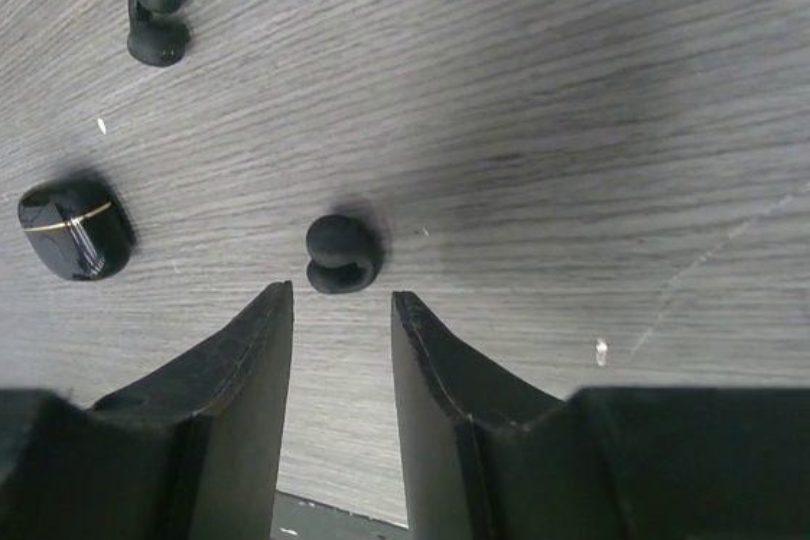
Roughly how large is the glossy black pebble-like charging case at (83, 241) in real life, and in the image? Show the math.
True size ≈ 4.3 cm
Edges: (54, 183), (102, 278)
Apparent size = √((102 − 54)² + (278 − 183)²) = 106 px
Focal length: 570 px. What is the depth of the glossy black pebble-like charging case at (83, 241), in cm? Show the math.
Distance from the camera = focal length × true size / apparent size = 570 × 4.3 / 106 = 23.1 cm
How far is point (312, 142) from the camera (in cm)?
16.1
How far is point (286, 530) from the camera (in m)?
0.295
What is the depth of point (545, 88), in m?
0.120
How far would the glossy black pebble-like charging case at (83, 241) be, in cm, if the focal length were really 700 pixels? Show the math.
Distance from the camera = focal length × true size / apparent size = 700 × 4.3 / 106 = 28.4 cm
